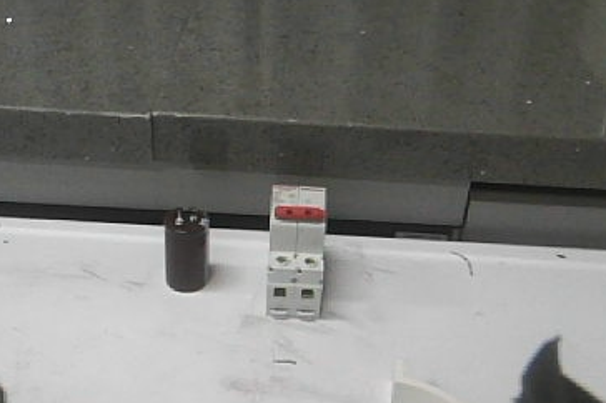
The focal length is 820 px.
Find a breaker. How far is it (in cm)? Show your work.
Pixel: (298, 207)
Opposite edges: (293, 315), (300, 187)
Apparent span = √((300 - 293)² + (315 - 187)²) = 128 px
Actual span ≈ 8.3 cm
Distance = focal length × actual span / apparent span = 820 × 8.3 / 128 = 53.2 cm
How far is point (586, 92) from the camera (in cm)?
60.4
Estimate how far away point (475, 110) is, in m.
0.58
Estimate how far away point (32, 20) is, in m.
0.69
